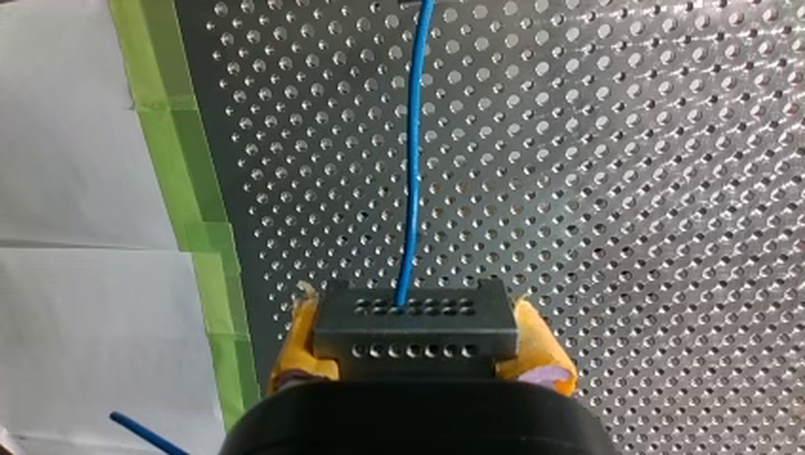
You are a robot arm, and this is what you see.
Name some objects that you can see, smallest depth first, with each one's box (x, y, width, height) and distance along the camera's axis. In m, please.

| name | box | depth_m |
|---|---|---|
| green tape | [110, 0, 150, 428] | 0.418 |
| white paper sheet | [0, 0, 177, 250] | 0.473 |
| white paper sheet | [0, 248, 224, 207] | 0.558 |

